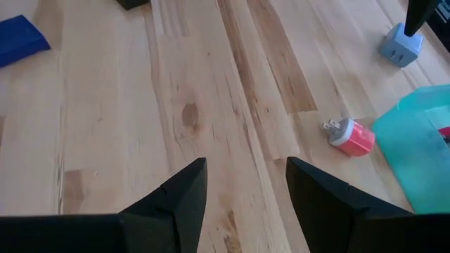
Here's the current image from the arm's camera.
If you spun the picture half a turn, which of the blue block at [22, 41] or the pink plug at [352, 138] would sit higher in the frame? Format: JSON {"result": "the pink plug"}
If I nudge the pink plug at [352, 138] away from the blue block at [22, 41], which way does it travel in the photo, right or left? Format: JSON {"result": "right"}
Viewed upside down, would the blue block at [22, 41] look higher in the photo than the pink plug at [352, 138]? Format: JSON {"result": "no"}
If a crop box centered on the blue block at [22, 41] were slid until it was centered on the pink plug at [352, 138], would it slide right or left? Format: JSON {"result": "right"}
